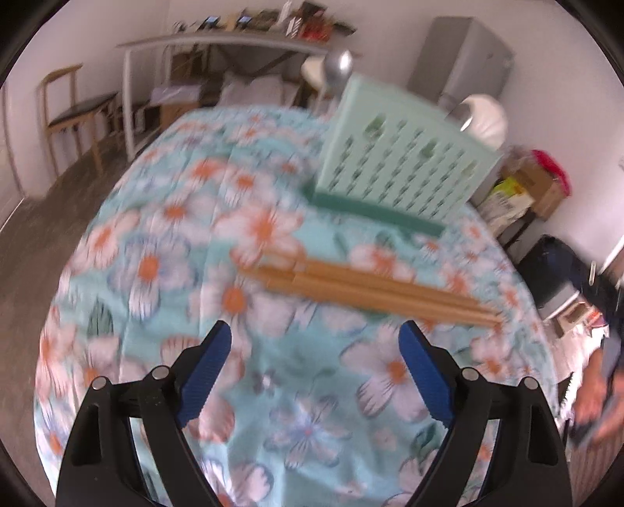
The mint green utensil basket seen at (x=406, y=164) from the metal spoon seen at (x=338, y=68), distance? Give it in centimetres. The straight-line distance between the mint green utensil basket seen at (x=406, y=164) and the metal spoon seen at (x=338, y=68) is 11.0cm.
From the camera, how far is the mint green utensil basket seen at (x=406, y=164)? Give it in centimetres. Seen from the camera, the mint green utensil basket seen at (x=406, y=164) lies at a depth of 20.4cm.
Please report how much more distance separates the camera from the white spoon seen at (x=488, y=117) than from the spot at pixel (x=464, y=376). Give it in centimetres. The extra depth of the white spoon seen at (x=488, y=117) over the spot at pixel (x=464, y=376) is 9.8cm.
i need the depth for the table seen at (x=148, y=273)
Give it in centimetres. In this image, the depth of the table seen at (x=148, y=273) is roughly 13.2cm.
